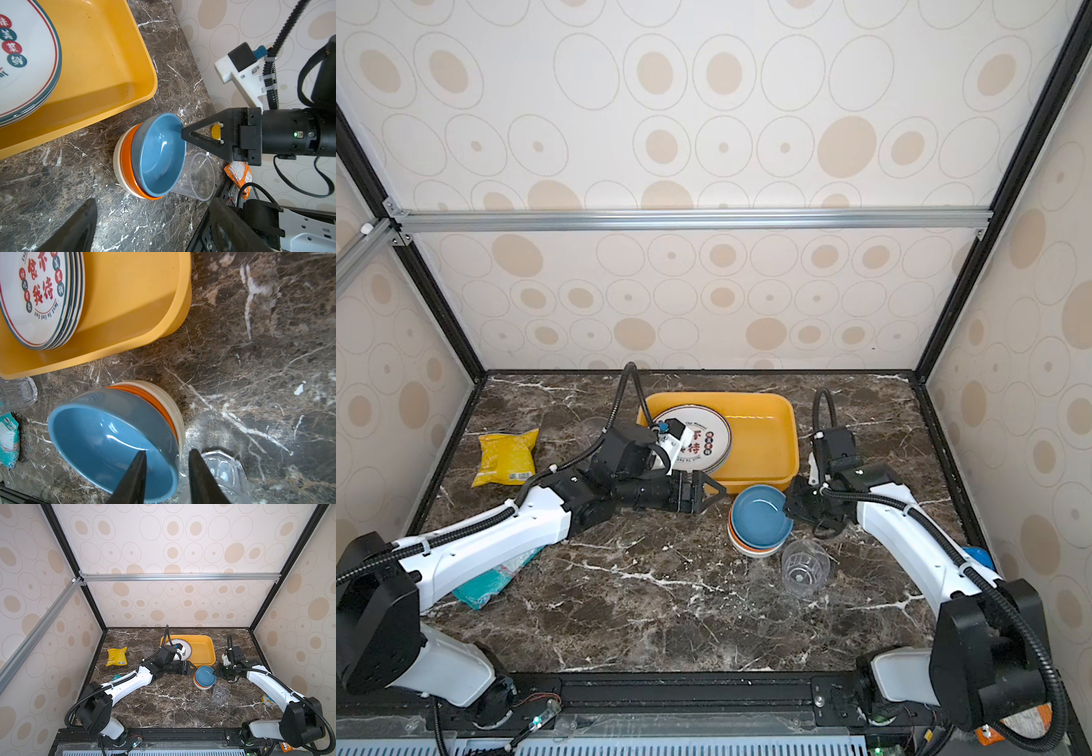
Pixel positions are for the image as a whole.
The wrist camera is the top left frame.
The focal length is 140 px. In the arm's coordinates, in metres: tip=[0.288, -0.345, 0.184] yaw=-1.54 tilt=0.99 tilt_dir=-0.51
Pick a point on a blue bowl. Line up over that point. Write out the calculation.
Blue bowl: pixel (161, 152)
Spot straight below the gripper: (83, 191)
Offset right in the image ≈ 0.100 m
Offset up in the image ≈ 0.057 m
Image right, in the arm's axes = (cos(yaw), sin(yaw)) = (cos(-1.54), sin(-1.54)) = (0.031, -1.000)
Image up, in the arm's axes = (-sin(yaw), cos(yaw)) = (1.000, 0.031)
Move = offset right × image right + offset up × image up = 0.100 × (0.031, -1.000) + 0.057 × (1.000, 0.031) = (0.060, -0.098) m
Target = tip + move = (0.288, -0.345) + (0.060, -0.098) = (0.348, -0.443) m
Length of the move = √(0.060² + (-0.098)²) = 0.115 m
Lined up already (within 0.02 m)? 0.115 ≥ 0.02, so no
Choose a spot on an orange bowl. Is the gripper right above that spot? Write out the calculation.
Orange bowl: pixel (128, 163)
Spot straight below the gripper: (83, 191)
Offset right in the image ≈ 0.027 m
Offset up in the image ≈ 0.035 m
Image right, in the arm's axes = (cos(yaw), sin(yaw)) = (cos(-1.54), sin(-1.54)) = (0.031, -1.000)
Image up, in the arm's axes = (-sin(yaw), cos(yaw)) = (1.000, 0.031)
Move = offset right × image right + offset up × image up = 0.027 × (0.031, -1.000) + 0.035 × (1.000, 0.031) = (0.036, -0.026) m
Target = tip + move = (0.288, -0.345) + (0.036, -0.026) = (0.324, -0.371) m
Length of the move = √(0.036² + (-0.026)²) = 0.044 m
Lined up (within 0.02 m)? 0.044 ≥ 0.02, so no
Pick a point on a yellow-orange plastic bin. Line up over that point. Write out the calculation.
Yellow-orange plastic bin: pixel (95, 54)
Spot straight below the gripper: (83, 191)
Offset right in the image ≈ -0.015 m, ignoring height (the point only appears right of the landing spot because of the viewpoint)
Offset up in the image ≈ 0.237 m
Image right, in the arm's axes = (cos(yaw), sin(yaw)) = (cos(-1.54), sin(-1.54)) = (0.031, -1.000)
Image up, in the arm's axes = (-sin(yaw), cos(yaw)) = (1.000, 0.031)
Move = offset right × image right + offset up × image up = -0.015 × (0.031, -1.000) + 0.237 × (1.000, 0.031) = (0.237, 0.022) m
Target = tip + move = (0.288, -0.345) + (0.237, 0.022) = (0.525, -0.323) m
Length of the move = √(0.237² + 0.022²) = 0.238 m
Lined up already (within 0.02 m)? 0.238 ≥ 0.02, so no
